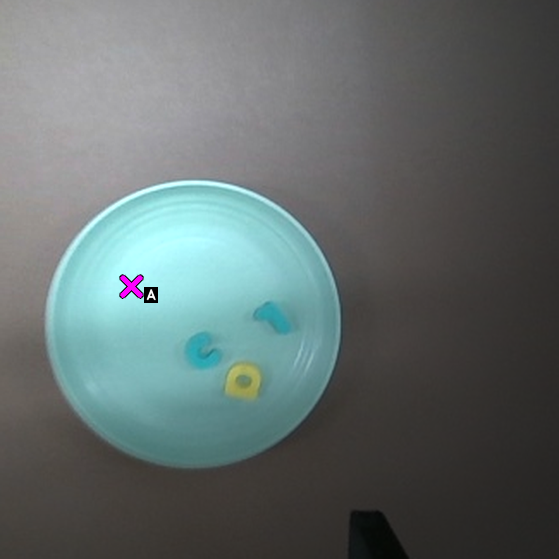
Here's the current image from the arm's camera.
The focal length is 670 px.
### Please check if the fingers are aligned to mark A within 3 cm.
No.

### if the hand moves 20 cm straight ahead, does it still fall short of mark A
Yes.

